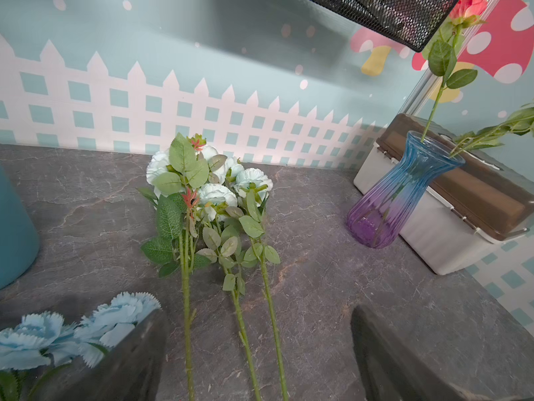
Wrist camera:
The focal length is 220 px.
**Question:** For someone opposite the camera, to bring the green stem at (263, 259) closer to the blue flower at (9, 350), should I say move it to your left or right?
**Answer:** right

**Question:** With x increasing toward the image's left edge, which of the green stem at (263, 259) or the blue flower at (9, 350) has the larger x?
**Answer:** the blue flower

